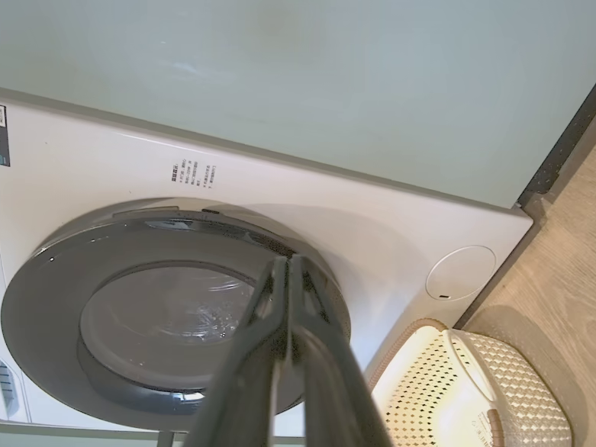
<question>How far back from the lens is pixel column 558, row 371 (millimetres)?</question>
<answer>482 mm</answer>
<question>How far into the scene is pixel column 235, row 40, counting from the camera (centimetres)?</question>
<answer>33.7 cm</answer>
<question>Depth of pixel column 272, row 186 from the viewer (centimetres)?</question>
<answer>42.7 cm</answer>
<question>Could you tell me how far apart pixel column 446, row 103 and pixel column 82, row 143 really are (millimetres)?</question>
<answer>381 mm</answer>
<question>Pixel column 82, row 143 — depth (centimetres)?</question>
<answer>36.6 cm</answer>
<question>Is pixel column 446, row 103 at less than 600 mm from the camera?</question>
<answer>Yes</answer>
